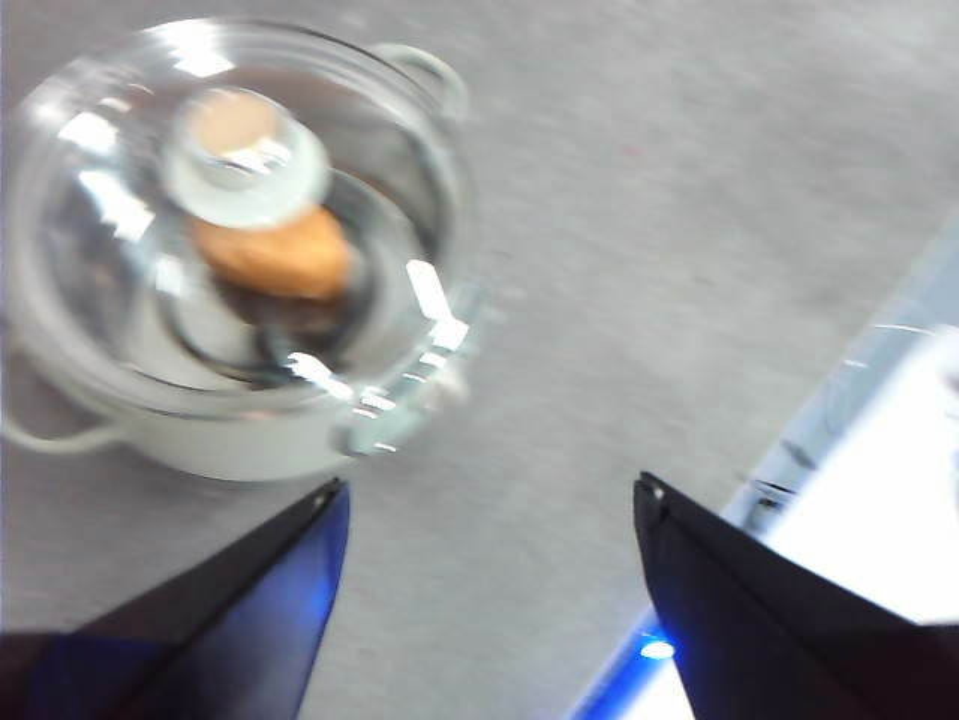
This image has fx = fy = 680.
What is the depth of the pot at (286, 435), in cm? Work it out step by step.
Physical size ≈ 22.5 cm
Edge pixels: (9, 249), (469, 249)
Apparent size = 469 - 9 = 460 px
Depth = focal length · physical size / apparent size = 680 · 22.5 / 460 = 33.3 cm
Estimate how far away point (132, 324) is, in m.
0.402
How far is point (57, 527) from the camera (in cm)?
41.0
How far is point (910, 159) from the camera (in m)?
0.634
